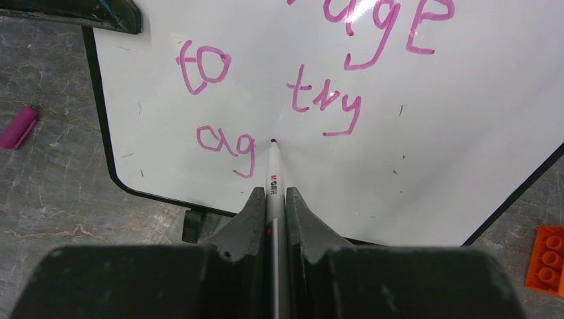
- Estimate how far from the lens the spot at x=515, y=105 is. Round it. Answer in a sentence.
- The distance between the lens and the spot at x=515, y=105 is 16 centimetres.
- depth from camera for the spot at x=178, y=186
Round it. Answer in a sentence.
- The camera is separated from the spot at x=178, y=186 by 23 centimetres.
- Which one is less deep in the scene, the spot at x=195, y=205 or the spot at x=271, y=50? Answer in a sentence.
- The nearer to the camera, of the spot at x=195, y=205 and the spot at x=271, y=50, is the spot at x=271, y=50.
